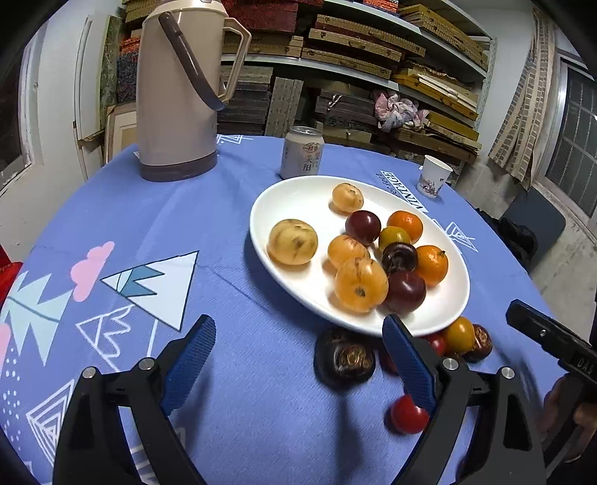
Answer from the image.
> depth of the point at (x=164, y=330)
Approximately 153 millimeters.
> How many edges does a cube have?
A cube has 12 edges.
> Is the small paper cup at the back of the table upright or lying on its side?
Upright
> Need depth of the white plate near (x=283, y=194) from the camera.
Approximately 278 millimeters.
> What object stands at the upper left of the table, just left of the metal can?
A beige thermal jug
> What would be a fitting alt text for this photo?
A robot gripper reaches toward a plate of fruit and vegetables on a table with a blue patterned cloth.
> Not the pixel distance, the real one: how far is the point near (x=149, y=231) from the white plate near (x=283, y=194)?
Approximately 172 millimeters.
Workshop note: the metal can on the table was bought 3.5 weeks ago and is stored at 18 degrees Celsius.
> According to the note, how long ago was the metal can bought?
The metal can was bought 3.5 weeks ago.
